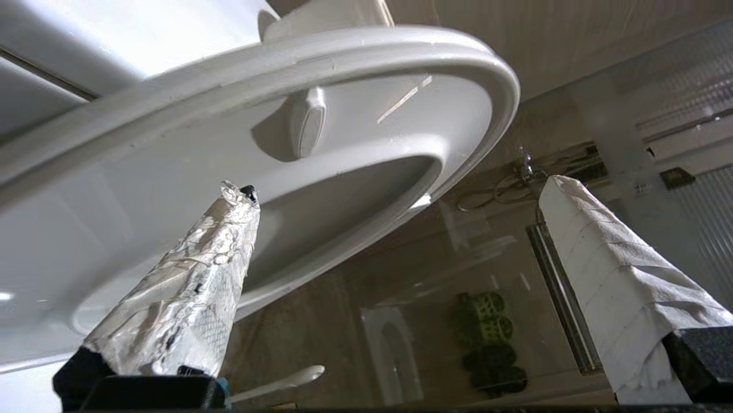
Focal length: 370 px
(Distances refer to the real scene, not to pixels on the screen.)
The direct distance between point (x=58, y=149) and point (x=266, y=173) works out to 3.5 in.
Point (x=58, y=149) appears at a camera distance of 5.7 in.
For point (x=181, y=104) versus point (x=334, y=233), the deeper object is point (x=334, y=233).
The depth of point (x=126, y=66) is 6.5 in.
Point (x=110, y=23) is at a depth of 6.3 in.
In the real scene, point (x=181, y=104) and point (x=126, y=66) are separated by 1.8 in, point to point.
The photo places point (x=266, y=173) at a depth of 7.9 in.
